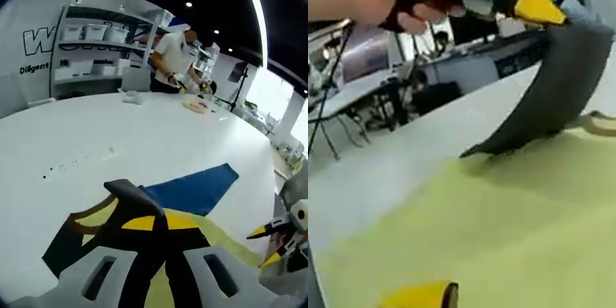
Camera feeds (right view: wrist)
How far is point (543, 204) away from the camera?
0.937ft

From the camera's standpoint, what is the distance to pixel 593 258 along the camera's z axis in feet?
0.658

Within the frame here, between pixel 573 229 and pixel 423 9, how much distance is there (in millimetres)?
251

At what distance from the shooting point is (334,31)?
5.194 m

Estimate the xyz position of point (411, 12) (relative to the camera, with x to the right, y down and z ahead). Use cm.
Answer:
(-5.8, -14.2, 28.9)

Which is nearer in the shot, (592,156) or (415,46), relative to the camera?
(592,156)

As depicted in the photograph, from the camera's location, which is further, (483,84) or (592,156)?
(483,84)

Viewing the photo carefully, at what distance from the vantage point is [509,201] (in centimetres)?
31.2

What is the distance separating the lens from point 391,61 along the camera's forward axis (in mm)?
848

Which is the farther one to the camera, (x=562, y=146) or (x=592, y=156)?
(x=562, y=146)

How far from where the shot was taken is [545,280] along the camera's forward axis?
0.662ft

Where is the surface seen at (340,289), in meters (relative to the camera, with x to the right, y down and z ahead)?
(-0.133, 0.136, 0.278)

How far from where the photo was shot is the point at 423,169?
48.7 cm

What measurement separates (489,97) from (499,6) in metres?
0.534

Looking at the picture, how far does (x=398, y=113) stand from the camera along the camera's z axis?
1082 mm

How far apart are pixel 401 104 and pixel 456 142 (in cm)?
58.5

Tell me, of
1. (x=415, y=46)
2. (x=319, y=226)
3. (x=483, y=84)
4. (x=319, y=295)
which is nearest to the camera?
(x=319, y=295)

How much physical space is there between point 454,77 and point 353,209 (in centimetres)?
250.5

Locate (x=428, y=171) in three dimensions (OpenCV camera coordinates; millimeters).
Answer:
(-52, 26, 469)

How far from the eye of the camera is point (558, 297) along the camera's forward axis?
18.4 centimetres

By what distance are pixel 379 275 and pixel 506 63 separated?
2.331 meters

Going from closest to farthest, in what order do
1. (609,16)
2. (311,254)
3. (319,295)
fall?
(319,295)
(311,254)
(609,16)

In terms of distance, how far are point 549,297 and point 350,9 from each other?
30.9 centimetres
